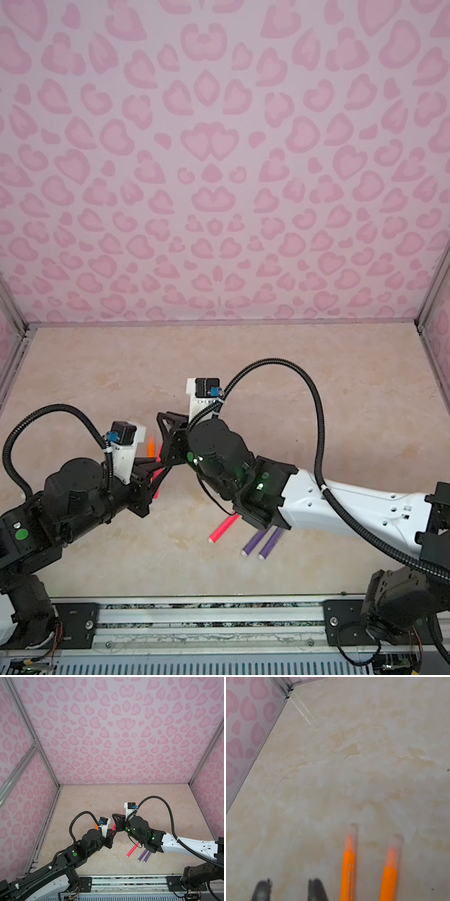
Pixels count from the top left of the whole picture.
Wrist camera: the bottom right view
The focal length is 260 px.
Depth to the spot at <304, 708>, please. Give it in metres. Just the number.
0.633
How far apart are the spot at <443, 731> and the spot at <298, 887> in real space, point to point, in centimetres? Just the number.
30.1
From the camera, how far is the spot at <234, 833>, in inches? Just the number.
20.6
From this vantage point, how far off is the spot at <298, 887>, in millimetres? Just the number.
400
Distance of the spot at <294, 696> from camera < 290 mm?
no
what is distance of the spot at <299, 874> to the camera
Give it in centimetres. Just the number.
41.1
